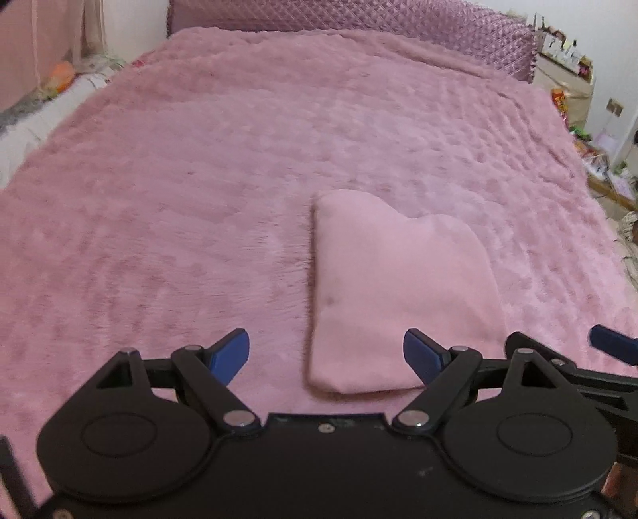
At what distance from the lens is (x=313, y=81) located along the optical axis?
924 mm

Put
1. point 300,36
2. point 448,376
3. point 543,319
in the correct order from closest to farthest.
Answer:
point 448,376, point 543,319, point 300,36

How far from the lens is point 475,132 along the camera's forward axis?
33.22 inches

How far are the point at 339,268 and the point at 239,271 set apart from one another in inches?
5.83

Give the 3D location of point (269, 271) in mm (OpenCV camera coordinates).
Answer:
(-82, 13, 410)

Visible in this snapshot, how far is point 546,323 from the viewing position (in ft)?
1.262

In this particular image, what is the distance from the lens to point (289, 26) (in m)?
1.120

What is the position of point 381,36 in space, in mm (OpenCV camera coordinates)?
(240, -1031, 1053)

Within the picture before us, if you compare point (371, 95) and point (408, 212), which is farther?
point (371, 95)

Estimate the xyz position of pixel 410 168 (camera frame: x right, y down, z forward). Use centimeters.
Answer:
(18.7, -21.2, 63.2)

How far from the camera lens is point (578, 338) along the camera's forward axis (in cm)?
36.4

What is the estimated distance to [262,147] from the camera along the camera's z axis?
2.055ft

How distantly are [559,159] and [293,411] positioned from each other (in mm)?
1129

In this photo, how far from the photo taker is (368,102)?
0.876 m

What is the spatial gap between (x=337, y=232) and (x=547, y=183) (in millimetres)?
744

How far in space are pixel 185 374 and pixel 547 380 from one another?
0.112 m

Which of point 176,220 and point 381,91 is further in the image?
point 381,91

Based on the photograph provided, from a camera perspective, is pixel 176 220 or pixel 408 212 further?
pixel 408 212

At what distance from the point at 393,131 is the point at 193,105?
618 mm

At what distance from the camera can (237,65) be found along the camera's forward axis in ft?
2.893

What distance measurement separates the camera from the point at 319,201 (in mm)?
466

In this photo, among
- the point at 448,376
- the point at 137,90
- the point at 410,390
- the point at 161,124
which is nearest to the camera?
the point at 448,376

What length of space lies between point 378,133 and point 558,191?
1.862ft
